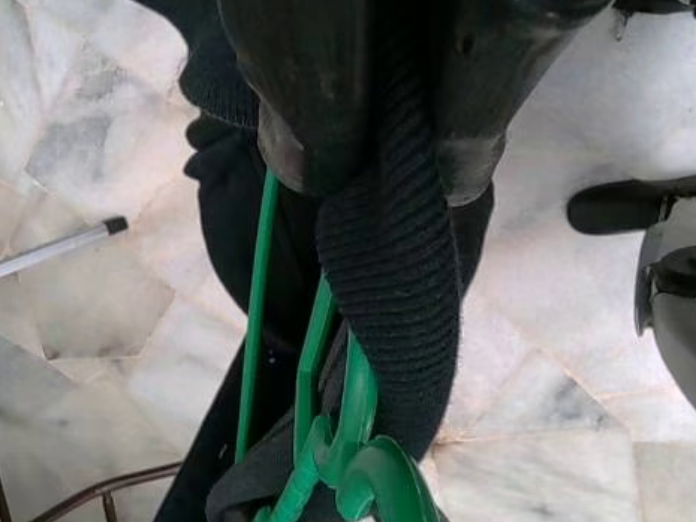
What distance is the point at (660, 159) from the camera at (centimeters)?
72.6 cm.
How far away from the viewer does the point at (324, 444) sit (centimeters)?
10.0 cm.
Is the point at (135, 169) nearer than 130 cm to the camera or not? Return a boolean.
True
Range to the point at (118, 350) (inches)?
40.5 in.
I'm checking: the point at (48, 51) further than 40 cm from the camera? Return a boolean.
True
